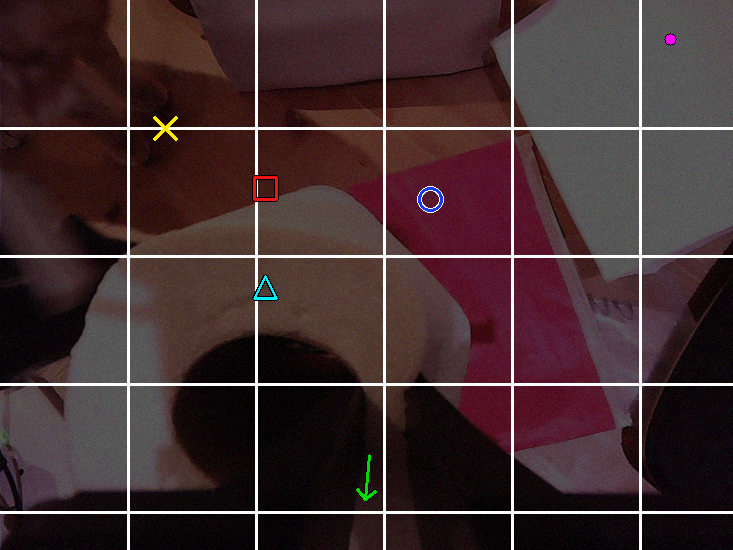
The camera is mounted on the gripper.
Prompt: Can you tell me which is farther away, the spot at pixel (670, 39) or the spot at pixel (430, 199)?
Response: the spot at pixel (430, 199)

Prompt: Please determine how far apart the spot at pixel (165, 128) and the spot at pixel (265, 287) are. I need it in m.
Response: 0.501 meters

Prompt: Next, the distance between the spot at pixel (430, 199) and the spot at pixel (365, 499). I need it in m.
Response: 0.379 meters

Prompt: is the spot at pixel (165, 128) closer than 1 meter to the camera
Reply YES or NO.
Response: YES

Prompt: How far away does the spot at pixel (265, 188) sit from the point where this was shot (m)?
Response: 0.505 meters

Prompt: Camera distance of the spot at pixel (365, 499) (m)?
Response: 0.114 meters

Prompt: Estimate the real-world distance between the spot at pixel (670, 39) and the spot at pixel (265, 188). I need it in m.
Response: 0.353 meters

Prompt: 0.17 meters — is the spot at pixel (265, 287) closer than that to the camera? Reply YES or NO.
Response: YES

